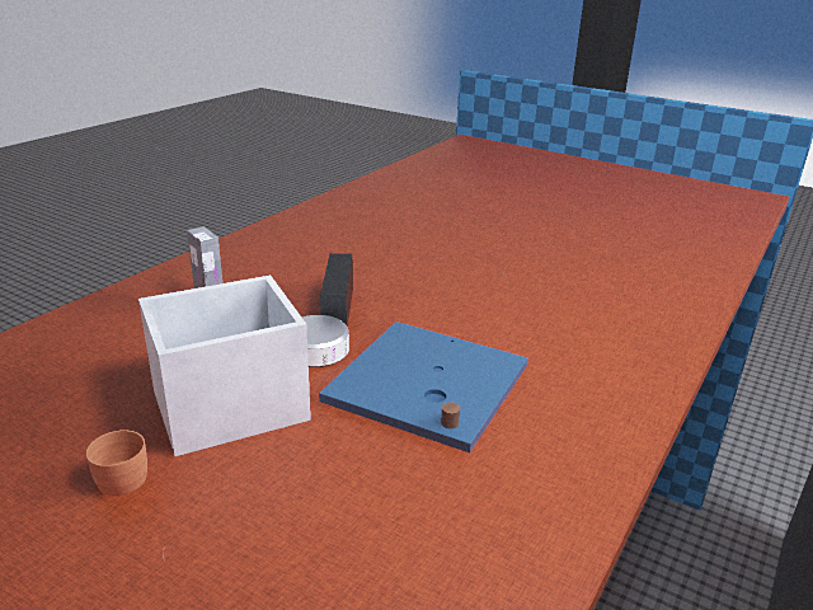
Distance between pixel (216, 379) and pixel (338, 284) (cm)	29.3 cm
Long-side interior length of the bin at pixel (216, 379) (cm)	13.7 cm
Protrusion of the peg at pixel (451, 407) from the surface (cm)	2.2 cm
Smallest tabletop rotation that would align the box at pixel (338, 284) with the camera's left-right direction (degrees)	90°
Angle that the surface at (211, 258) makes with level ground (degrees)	90°
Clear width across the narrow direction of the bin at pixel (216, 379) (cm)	11.4 cm
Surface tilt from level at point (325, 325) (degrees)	0°
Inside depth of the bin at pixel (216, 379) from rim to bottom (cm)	12.0 cm
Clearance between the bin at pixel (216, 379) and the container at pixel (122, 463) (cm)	2.9 cm
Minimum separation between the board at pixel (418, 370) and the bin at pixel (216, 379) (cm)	2.2 cm
